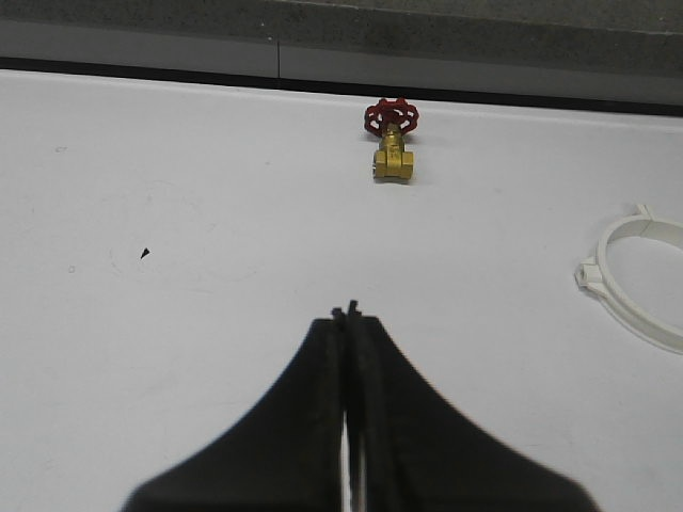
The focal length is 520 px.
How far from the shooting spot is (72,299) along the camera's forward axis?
0.373 metres

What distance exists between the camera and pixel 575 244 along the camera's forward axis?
44.1 centimetres

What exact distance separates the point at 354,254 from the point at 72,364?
0.211m

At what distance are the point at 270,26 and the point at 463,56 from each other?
0.630ft

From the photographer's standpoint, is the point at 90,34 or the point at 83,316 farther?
the point at 90,34

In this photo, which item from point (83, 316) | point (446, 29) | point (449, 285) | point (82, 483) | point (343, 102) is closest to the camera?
point (82, 483)

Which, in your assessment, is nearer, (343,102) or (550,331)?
(550,331)

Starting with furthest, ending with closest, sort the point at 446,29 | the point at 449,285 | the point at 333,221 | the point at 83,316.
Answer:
the point at 446,29
the point at 333,221
the point at 449,285
the point at 83,316

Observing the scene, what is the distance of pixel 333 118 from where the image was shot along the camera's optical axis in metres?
0.530

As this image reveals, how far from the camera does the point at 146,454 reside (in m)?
0.308

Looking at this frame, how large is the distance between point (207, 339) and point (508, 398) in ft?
0.674

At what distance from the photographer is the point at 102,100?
522 mm

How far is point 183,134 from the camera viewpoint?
0.498m

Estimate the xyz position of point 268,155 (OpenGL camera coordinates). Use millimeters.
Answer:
(-69, 72, -488)

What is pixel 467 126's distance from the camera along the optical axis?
1.767ft

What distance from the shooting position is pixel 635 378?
0.362m

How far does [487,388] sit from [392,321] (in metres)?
0.078

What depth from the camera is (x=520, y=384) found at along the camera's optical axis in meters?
0.354

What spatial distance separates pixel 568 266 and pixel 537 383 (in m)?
0.115

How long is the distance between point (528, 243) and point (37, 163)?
0.426m

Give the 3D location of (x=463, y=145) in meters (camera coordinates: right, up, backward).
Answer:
(0.120, 0.086, -0.517)

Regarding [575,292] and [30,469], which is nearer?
[30,469]

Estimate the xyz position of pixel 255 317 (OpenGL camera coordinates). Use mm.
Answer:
(-62, -61, -374)
